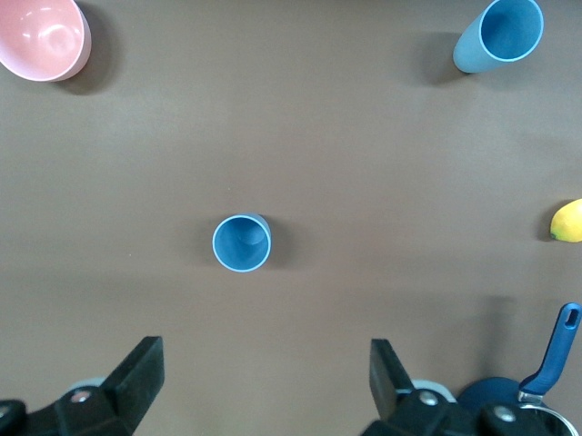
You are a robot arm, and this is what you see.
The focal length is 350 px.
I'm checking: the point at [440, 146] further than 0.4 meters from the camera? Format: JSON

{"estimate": true}

